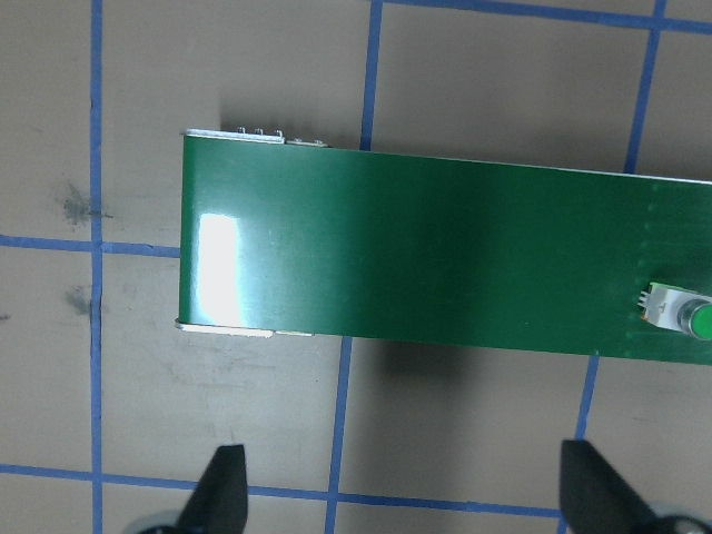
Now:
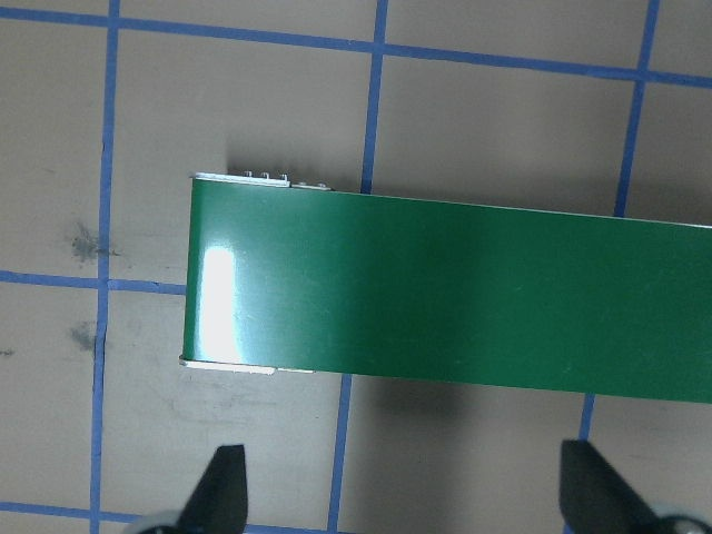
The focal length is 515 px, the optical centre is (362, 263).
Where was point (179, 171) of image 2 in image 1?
[171, 129]
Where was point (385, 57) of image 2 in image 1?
[385, 4]
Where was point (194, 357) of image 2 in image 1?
[190, 320]
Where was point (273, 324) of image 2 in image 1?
[270, 286]
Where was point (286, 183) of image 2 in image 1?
[281, 139]
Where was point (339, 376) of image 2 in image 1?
[339, 339]
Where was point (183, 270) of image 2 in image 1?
[177, 232]
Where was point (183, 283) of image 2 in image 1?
[177, 245]
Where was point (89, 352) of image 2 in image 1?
[85, 316]
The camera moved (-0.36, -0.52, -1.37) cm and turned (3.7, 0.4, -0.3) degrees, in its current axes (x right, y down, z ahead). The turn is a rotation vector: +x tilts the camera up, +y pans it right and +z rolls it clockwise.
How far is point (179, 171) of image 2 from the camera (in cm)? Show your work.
Same point in image 1: (171, 129)
Lens distortion: small
Corrected for the turn = (171, 129) rotated by (-3.7, -0.4, 0.3) degrees = (170, 163)
Shift in x = 170 - 179 = -9 px, too small to triangulate
Depth ≈ 48.2 cm
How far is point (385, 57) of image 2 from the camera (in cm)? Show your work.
Same point in image 1: (385, 4)
Lens distortion: small
Corrected for the turn = (385, 4) rotated by (-3.7, -0.4, 0.3) degrees = (382, 45)
Shift in y = 45 - 57 = -12 px
Pixels from centre = 45 - 263 = -218 px
Depth = (focal length · move down - pixels from centre · move ahead) / shift = (515 · (-0.52) - (-218) · (-1.37)) / (-12) = (-267.8 - 298.66) / (-12) = -566.46 / (-12) = 47.2 cm
